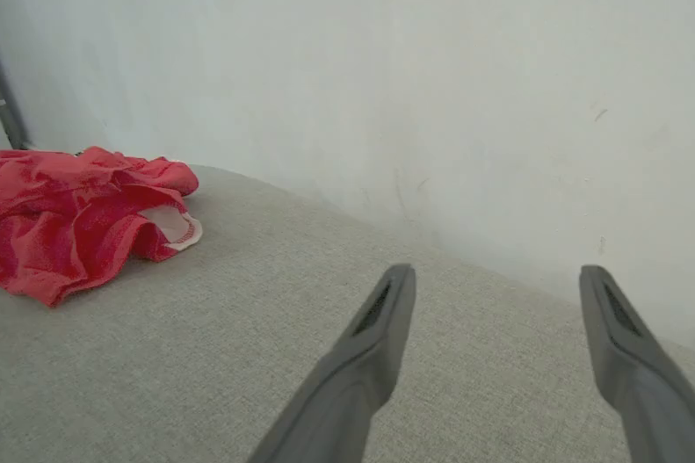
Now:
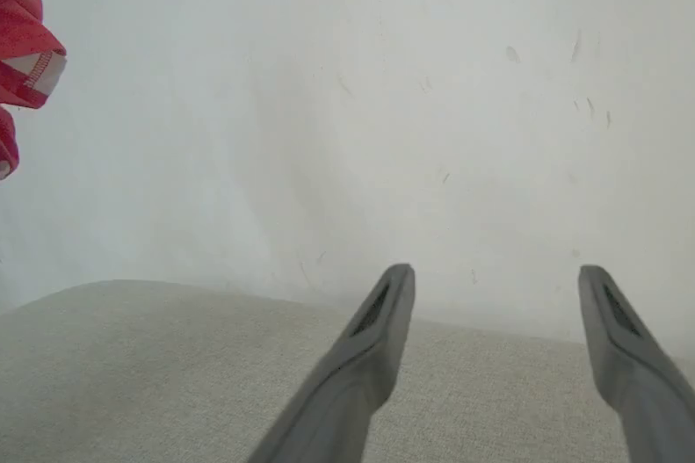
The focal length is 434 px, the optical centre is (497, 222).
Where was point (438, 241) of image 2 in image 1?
[568, 193]
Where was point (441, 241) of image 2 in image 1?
[571, 194]
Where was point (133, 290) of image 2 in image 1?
[219, 180]
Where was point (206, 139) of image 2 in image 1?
[316, 21]
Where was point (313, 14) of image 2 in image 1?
out of view
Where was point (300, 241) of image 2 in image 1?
[401, 159]
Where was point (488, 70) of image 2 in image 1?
out of view
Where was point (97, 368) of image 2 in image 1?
[160, 269]
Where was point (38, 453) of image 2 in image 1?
[65, 374]
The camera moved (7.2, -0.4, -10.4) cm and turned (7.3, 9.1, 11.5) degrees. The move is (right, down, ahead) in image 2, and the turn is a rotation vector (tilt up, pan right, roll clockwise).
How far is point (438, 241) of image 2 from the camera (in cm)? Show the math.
Same point in image 1: (568, 193)
Lens distortion: small
Without the rotation = (568, 193) rotated by (-7.3, -9.1, -11.5) degrees = (497, 242)
Parallax in x = 497 - 438 = 59 px
Pixels from centre = 497 - 497 = 0 px
Depth = (focal length * move right - pixels from centre * move ahead) / parallax = (434 * 7.2 - 0 * (-10.4)) / 59 = (3124.8 - 0) / 59 = 3124.8 / 59 = 53.0 cm
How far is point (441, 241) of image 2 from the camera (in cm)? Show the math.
Same point in image 1: (571, 194)
Lens distortion: small
Without the rotation = (571, 194) rotated by (-7.3, -9.1, -11.5) degrees = (500, 242)
Parallax in x = 500 - 441 = 59 px
Pixels from centre = 500 - 497 = 3 px
Depth = (focal length * move right - pixels from centre * move ahead) / parallax = (434 * 7.2 - 3 * (-10.4)) / 59 = (3124.8 - (-31.2)) / 59 = 3156 / 59 = 53.5 cm
